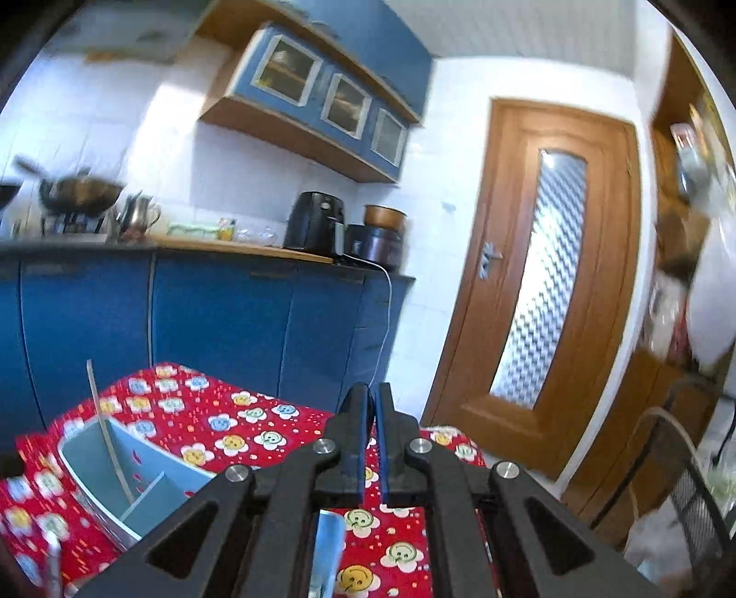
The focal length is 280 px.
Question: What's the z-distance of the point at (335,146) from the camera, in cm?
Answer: 109 cm.

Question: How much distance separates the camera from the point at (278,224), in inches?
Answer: 52 in.

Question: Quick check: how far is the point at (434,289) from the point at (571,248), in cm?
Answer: 74 cm.

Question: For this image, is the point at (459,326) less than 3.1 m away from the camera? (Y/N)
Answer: Y.

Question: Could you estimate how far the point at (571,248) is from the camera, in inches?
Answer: 41 in.

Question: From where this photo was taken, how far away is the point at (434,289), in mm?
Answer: 1447 mm.

